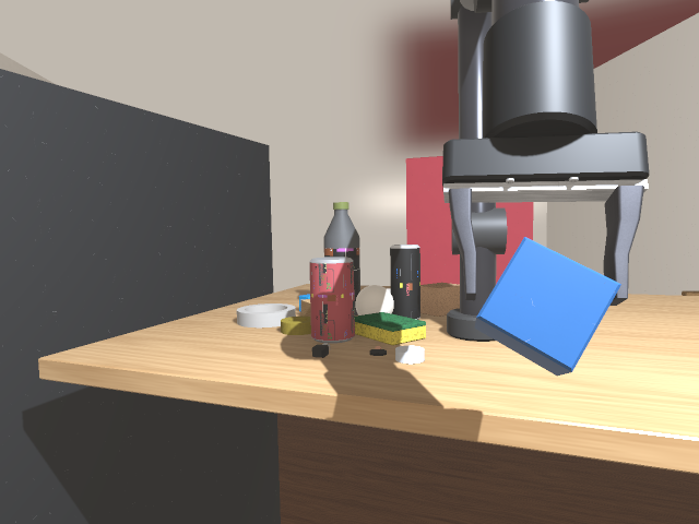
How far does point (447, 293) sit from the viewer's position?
2.891 feet

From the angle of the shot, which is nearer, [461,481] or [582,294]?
[582,294]

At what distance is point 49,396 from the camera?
30.85 inches

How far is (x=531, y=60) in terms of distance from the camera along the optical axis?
270mm

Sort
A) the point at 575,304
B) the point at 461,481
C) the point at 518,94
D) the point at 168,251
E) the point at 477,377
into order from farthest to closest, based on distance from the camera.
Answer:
1. the point at 461,481
2. the point at 168,251
3. the point at 477,377
4. the point at 518,94
5. the point at 575,304

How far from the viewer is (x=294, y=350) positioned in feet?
2.14

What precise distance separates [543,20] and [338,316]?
48.2cm

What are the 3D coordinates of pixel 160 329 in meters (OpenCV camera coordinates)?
(-0.323, 0.114, 0.809)

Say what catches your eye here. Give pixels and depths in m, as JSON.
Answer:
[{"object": "block", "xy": [546, 307], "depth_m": 0.242}, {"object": "box", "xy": [439, 298], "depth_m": 0.870}, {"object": "sponge", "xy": [390, 328], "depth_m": 0.671}]

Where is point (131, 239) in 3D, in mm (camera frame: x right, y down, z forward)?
(-431, -44, 939)

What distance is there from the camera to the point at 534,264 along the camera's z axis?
24.9 centimetres

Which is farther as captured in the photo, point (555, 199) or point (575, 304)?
point (555, 199)

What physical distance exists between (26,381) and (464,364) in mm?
674

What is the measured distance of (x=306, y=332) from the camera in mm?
749

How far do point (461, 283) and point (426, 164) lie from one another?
217.4 cm

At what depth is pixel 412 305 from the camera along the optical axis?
0.83 metres

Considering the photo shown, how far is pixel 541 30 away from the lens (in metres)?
0.27

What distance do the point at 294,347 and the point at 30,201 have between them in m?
0.48
